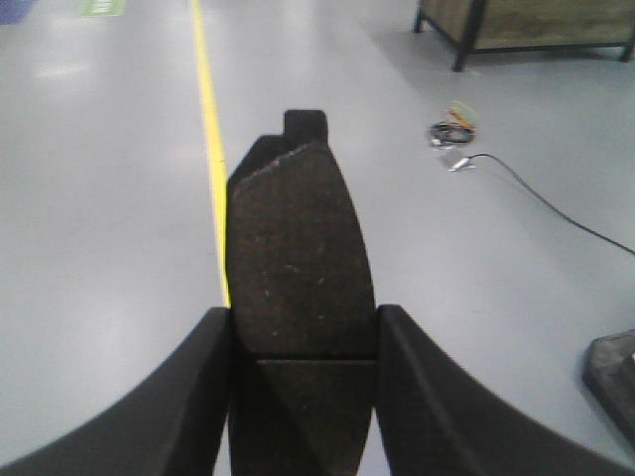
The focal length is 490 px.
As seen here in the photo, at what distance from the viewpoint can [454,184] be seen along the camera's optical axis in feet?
6.230

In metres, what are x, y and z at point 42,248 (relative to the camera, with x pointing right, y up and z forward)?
(-0.825, -0.099, 1.552)

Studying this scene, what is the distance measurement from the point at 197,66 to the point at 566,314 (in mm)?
2116

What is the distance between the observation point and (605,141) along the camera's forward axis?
2197 millimetres

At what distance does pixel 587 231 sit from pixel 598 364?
24.78 inches

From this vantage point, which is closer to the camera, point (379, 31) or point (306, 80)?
point (306, 80)

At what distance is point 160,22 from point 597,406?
3.076m

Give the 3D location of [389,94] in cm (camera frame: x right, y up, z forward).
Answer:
(43.1, 62.3, 249.3)

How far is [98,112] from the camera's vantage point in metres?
2.232

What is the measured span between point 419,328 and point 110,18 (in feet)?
11.739

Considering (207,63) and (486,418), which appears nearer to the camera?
(486,418)

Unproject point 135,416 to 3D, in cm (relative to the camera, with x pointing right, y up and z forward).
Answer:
(-2.6, -3.1, 7.6)

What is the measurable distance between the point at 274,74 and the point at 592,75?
5.835 ft

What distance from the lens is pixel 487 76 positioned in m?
2.706

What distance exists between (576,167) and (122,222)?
1.786m

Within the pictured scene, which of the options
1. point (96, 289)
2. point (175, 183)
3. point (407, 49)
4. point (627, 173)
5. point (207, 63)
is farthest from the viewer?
point (407, 49)

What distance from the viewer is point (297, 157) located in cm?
12.5

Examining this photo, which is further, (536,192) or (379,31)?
(379,31)

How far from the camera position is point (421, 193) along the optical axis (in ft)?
6.051

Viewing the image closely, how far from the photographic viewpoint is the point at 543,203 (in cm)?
182.4

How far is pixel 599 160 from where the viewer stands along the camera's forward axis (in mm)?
2074

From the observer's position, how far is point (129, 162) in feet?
6.329

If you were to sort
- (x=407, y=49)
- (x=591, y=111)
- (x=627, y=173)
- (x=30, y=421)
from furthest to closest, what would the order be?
1. (x=407, y=49)
2. (x=591, y=111)
3. (x=627, y=173)
4. (x=30, y=421)
